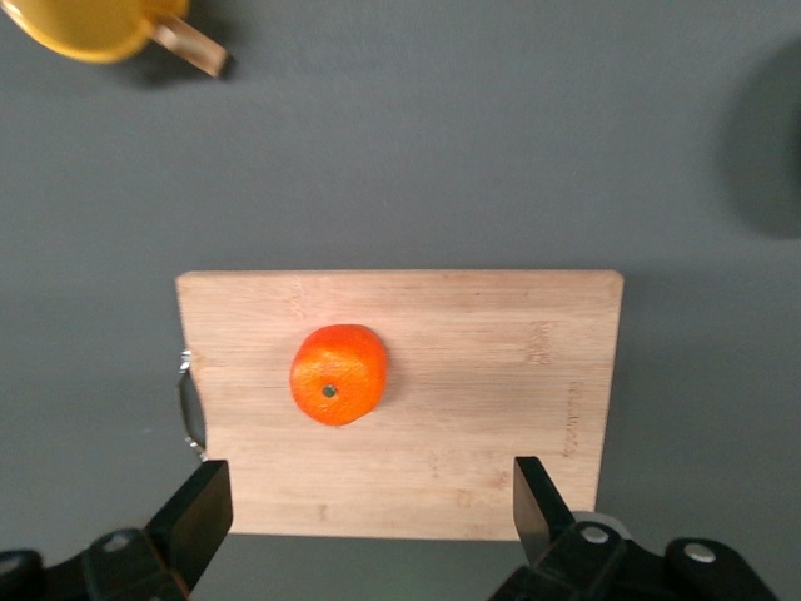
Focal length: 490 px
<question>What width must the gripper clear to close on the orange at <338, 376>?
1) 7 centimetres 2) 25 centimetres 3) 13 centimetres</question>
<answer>1) 7 centimetres</answer>
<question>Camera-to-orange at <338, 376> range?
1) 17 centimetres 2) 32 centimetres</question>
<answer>2) 32 centimetres</answer>
